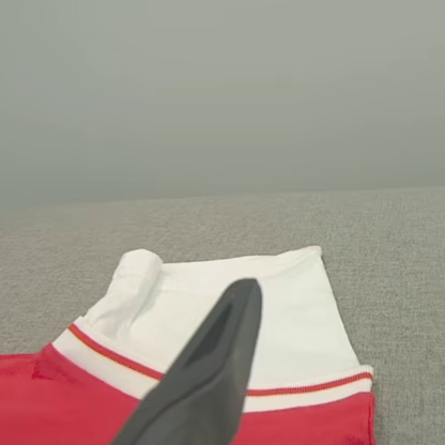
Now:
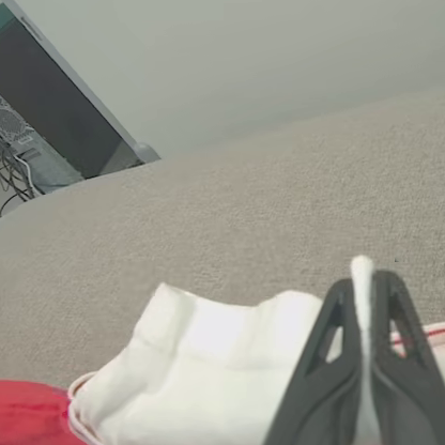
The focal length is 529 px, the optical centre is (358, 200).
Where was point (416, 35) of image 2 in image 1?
[277, 147]
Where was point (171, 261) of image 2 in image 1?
out of view
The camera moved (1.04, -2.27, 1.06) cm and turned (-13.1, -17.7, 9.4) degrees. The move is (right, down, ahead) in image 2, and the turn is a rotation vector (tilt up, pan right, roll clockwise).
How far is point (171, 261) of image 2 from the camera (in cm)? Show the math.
Same point in image 1: out of view, so can't triangulate
Estimated depth ≈ 36.7 cm
